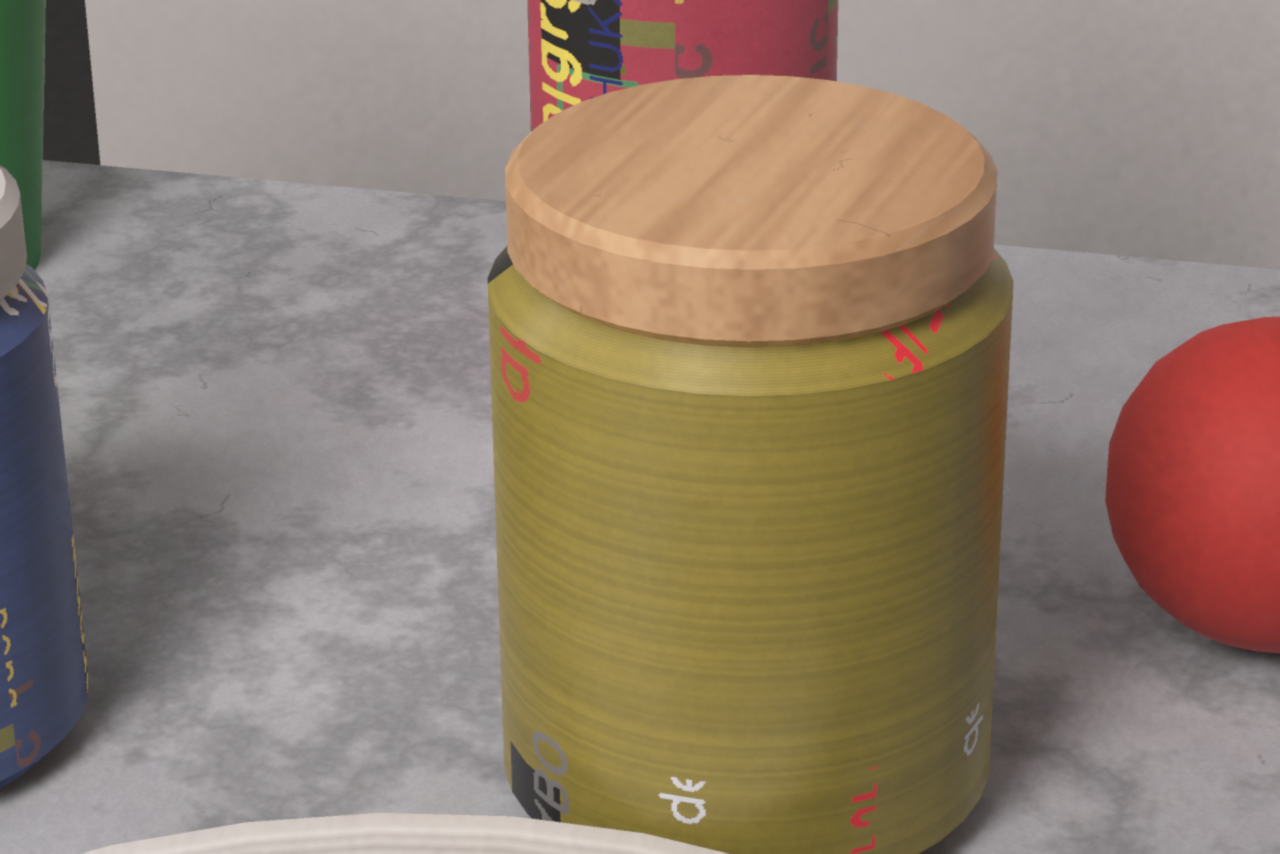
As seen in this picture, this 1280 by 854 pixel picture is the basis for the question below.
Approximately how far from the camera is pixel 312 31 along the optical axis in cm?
108.2

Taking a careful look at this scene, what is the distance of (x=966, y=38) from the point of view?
102.5cm

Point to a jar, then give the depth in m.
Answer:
(750, 465), 0.439 m

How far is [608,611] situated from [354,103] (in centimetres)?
65.6

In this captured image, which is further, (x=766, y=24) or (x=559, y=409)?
(x=766, y=24)

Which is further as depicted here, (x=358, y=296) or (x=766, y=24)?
(x=358, y=296)

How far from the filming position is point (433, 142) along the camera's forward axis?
109.0 cm

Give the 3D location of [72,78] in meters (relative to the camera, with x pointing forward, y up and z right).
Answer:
(3.084, 0.348, -0.566)

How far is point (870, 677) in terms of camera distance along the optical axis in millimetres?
460

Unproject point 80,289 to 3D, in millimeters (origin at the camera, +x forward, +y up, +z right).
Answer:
(689, 31, -125)

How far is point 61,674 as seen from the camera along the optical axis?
0.509 m

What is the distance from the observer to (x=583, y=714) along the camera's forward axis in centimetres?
47.0

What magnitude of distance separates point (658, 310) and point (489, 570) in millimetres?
149

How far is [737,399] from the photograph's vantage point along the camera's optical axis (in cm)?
43.5

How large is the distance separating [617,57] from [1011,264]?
11.6 cm

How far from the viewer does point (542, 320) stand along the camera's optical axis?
45.1 cm

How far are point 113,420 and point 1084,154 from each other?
48.5 centimetres

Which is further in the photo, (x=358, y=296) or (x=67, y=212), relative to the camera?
(x=67, y=212)
